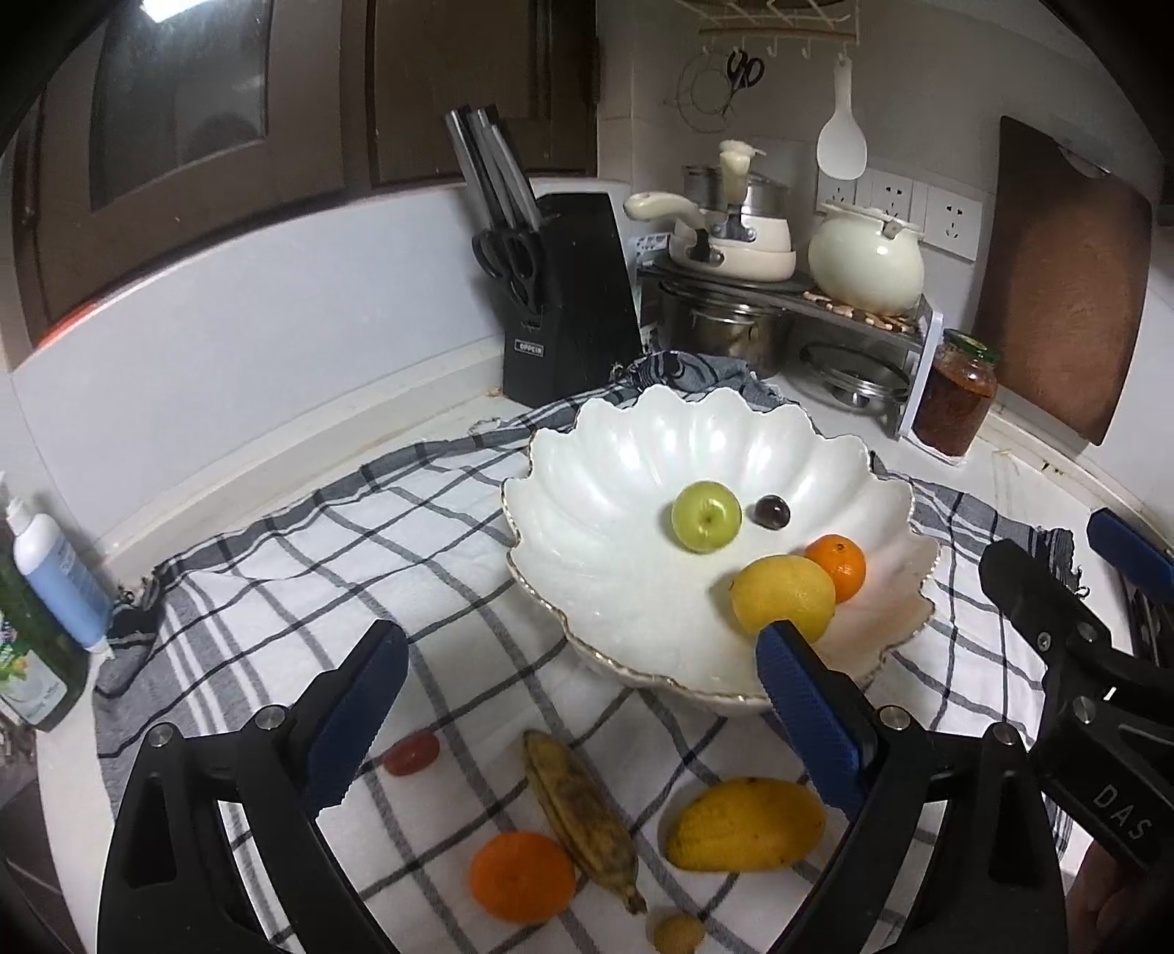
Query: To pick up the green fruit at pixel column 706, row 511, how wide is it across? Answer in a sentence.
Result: It's about 1.9 in across.
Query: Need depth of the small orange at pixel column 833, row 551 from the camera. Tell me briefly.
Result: About 10.1 in from the camera.
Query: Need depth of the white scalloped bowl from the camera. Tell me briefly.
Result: About 11.0 in from the camera.
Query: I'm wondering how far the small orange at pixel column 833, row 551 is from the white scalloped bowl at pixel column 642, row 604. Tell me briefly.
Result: Around 5.1 in, point to point.
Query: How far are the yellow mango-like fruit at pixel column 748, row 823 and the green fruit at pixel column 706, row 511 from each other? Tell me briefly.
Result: Approximately 7.5 in.
